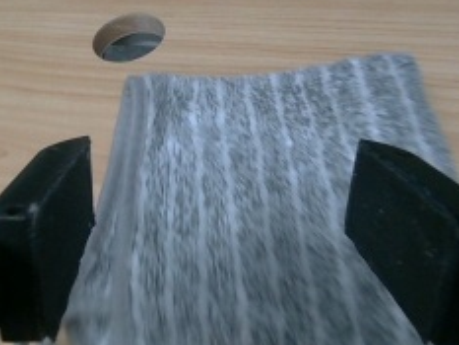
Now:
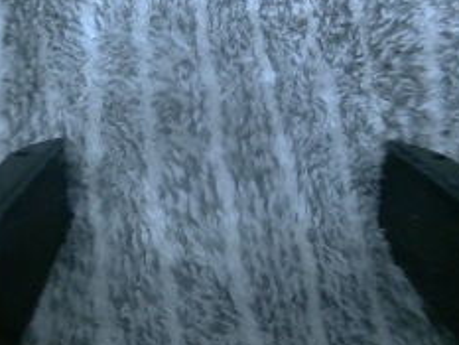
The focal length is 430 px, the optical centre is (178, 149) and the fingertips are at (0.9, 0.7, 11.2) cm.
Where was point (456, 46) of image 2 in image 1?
[385, 120]
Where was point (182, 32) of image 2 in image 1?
[242, 126]
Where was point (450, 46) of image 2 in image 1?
[382, 120]
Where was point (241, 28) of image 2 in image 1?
[274, 124]
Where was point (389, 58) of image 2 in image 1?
[353, 128]
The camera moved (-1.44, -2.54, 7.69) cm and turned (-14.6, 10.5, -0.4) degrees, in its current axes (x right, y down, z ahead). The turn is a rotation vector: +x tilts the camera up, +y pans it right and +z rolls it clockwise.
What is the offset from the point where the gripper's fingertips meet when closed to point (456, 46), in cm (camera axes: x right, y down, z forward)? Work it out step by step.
Match in image 1: (385, 120)
Lens distortion: small
With the camera's turn undone = (385, 120) rotated by (14.6, -10.5, 0.4) degrees = (303, 12)
Shift in x = 303 - 456 = -153 px
Pixels from centre = 303 - 178 = 125 px
Depth = (focal length · move right - pixels from centre · move ahead) / shift = (430 · (-1.44) - 125 · 7.69) / (-153) = (-619.2 - 961.25) / (-153) = -1580.45 / (-153) = 10.3 cm
Right of the camera = (x - centre x) · depth / focal length = (456 - 178) · 10.3 / 430 = 6.7 cm
Down from the camera = (y - centre y) · depth / focal length = (46 - 149) · 10.3 / 430 = -2.5 cm
From the fingertips = (right, down, depth) - fingertips = (6.7, -2.5, 10.3) - (0.9, 0.7, 11.2) = (5.8, -3.2, -0.9) cm
Between the fingers? no
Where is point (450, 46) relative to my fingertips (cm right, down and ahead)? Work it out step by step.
Match in image 1: (382, 120)
Lens distortion: small
With the camera's turn undone = (382, 120) rotated by (14.6, -10.5, 0.4) degrees = (300, 12)
Shift in x = 300 - 450 = -150 px
Pixels from centre = 300 - 178 = 122 px
Depth = (focal length · move right - pixels from centre · move ahead) / shift = (430 · (-1.44) - 122 · 7.69) / (-150) = (-619.2 - 938.18) / (-150) = -1557.38 / (-150) = 10.4 cm
Right of the camera = (x - centre x) · depth / focal length = (450 - 178) · 10.4 / 430 = 6.6 cm
Down from the camera = (y - centre y) · depth / focal length = (46 - 149) · 10.4 / 430 = -2.5 cm
From the fingertips = (right, down, depth) - fingertips = (6.6, -2.5, 10.4) - (0.9, 0.7, 11.2) = (5.7, -3.2, -0.8) cm
Between the fingers? no
